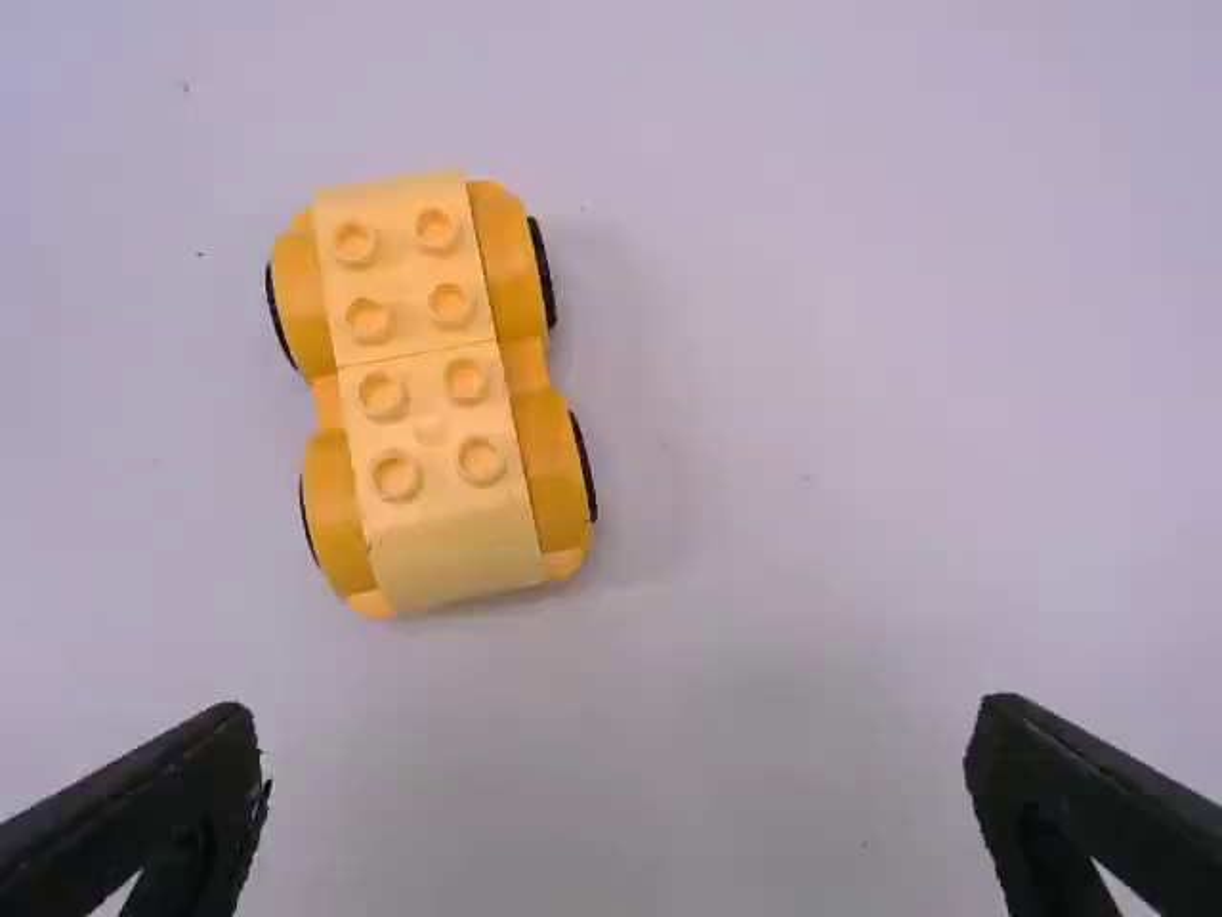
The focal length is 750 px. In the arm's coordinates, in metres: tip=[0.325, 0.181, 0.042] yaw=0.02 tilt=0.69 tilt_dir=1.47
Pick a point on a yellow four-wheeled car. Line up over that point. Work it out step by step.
Yellow four-wheeled car: at (434, 383)
Where the gripper would land: (586, 698)
Gap right in the image: about -0.032 m
Gap up in the image: about 0.062 m
Image right, in the arm's axes = (cos(yaw), sin(yaw)) = (cos(0.02), sin(0.02)) = (1.000, 0.020)
Image up, in the arm's axes = (-sin(yaw), cos(yaw)) = (-0.020, 1.000)
Move = gap right * image right + gap up * image up = -0.032 * (1.000, 0.020) + 0.062 * (-0.020, 1.000) = (-0.033, 0.061) m
New position = tip + move = (0.325, 0.181) + (-0.033, 0.061) = (0.292, 0.242) m
Distance to move = sqrt((-0.033)^2 + 0.061^2) = 0.069 m
Already lined up (within 0.02 m)? 0.069 >= 0.02, so no
